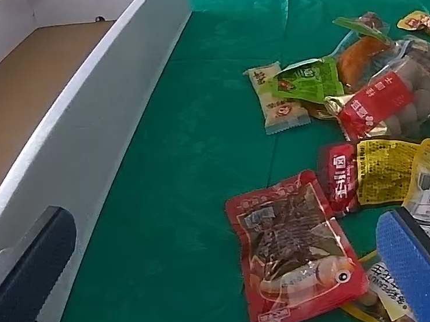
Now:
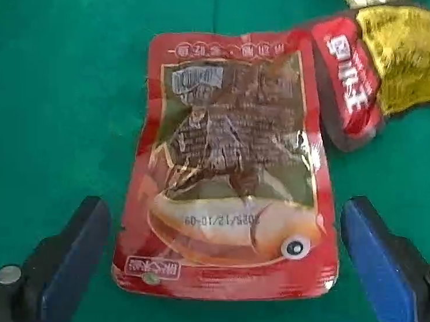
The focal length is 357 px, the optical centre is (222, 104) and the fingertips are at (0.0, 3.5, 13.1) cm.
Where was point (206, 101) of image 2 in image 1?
[270, 225]
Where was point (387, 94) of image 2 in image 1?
[366, 193]
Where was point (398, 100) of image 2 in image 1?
[375, 197]
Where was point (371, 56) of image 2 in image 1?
[357, 169]
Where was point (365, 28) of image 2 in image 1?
[359, 151]
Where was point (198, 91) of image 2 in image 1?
[263, 222]
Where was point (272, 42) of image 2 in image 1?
[293, 182]
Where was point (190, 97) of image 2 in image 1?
[260, 227]
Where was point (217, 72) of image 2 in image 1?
[269, 209]
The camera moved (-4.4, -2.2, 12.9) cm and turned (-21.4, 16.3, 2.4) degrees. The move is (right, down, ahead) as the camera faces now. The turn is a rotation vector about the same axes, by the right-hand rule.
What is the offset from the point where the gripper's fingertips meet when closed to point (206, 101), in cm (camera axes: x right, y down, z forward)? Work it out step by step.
In image 1: (270, 225)
Lens distortion: too large to triangulate
Depth ≈ 15.2 cm
Right of the camera = (x − centre x) × depth / focal length = (206 − 222) × 15.2 / 357 = -0.7 cm
Down from the camera = (y − centre y) × depth / focal length = (101 − 104) × 15.2 / 357 = -0.1 cm
From the fingertips = (right, down, depth) − fingertips = (-0.7, -0.1, 15.2) − (0.0, 3.5, 13.1) = (-0.7, -3.6, 2.1) cm
Between the fingers? no
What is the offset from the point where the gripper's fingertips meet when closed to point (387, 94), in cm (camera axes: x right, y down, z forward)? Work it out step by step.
In image 1: (366, 193)
Lens distortion: large, but it has little effect on this depth
Corrected for the turn = (366, 193) rotated by (21.4, -16.3, -2.4) degrees = (255, 52)
Disparity in x = 255 − 387 = -132 px
Pixels from centre = 255 − 222 = 33 px
Depth = (focal length × move right − pixels from centre × move ahead) / disparity = (357 × (-4.4) − 33 × 12.9) / (-132) = (-1570.8 − 425.7) / (-132) = -1996.5 / (-132) = 15.1 cm
Right of the camera ≈ 7.5 cm
Down from the camera ≈ -0.5 cm
From the fingertips = (right, down, depth) − fingertips = (7.5, -0.5, 15.1) − (0.0, 3.5, 13.1) = (7.5, -4.0, 2.0) cm
Between the fingers? no
